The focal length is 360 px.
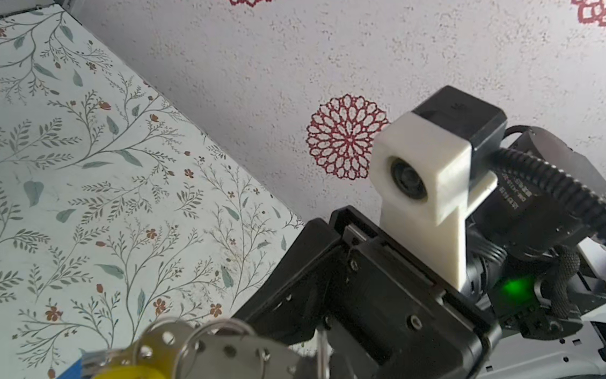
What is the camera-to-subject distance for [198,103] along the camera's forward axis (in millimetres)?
715

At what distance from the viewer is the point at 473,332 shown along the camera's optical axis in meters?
0.160

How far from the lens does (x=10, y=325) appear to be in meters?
0.349

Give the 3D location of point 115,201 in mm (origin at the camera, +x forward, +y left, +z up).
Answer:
(482, 241, -12)

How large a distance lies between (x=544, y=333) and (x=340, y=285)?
16.7cm

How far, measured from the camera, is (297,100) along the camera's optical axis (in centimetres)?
67.4

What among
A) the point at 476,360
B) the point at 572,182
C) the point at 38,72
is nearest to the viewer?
the point at 572,182

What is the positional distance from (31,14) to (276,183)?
1.564 feet

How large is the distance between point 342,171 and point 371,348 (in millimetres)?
568

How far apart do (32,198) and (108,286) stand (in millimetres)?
123

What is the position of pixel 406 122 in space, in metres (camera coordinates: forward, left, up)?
(0.137, -0.040, 0.025)

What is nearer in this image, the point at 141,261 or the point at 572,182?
the point at 572,182

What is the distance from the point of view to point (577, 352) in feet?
1.331

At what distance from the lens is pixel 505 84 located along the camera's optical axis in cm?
58.4

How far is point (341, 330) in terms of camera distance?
0.657 ft

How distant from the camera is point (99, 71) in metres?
0.571

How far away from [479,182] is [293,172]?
62.4 cm

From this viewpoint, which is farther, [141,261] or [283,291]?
[141,261]

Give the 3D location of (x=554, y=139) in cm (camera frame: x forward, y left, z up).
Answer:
(21.5, -15.7, 2.9)

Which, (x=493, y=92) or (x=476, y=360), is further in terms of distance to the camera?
(x=493, y=92)

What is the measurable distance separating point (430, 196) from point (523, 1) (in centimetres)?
55.3

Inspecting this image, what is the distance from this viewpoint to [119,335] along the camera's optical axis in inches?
15.95

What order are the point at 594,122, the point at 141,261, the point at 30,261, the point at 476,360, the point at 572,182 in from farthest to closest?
the point at 594,122, the point at 141,261, the point at 30,261, the point at 476,360, the point at 572,182
